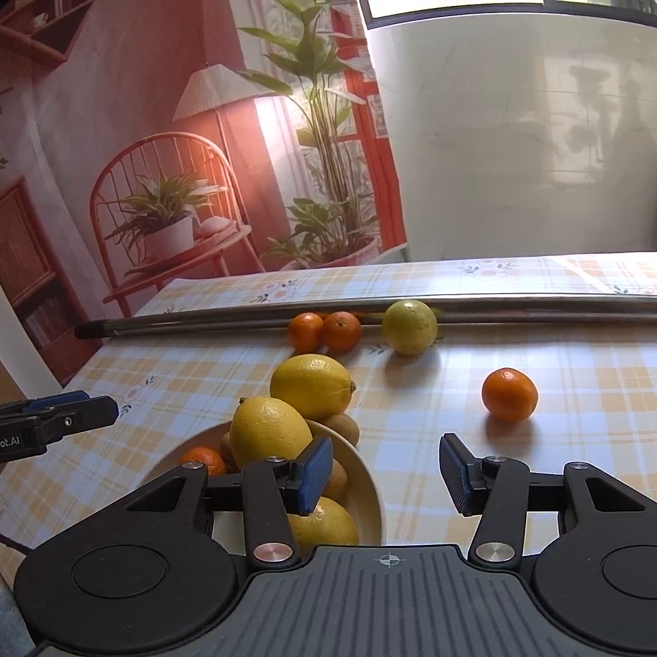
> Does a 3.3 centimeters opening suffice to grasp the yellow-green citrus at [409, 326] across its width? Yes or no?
no
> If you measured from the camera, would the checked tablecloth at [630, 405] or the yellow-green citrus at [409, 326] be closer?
the checked tablecloth
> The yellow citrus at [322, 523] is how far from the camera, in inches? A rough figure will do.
7 inches
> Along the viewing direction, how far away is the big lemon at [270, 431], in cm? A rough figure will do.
22 centimeters
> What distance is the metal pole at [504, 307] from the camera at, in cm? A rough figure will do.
33 centimeters
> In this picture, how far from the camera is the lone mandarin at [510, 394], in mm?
243 millimeters
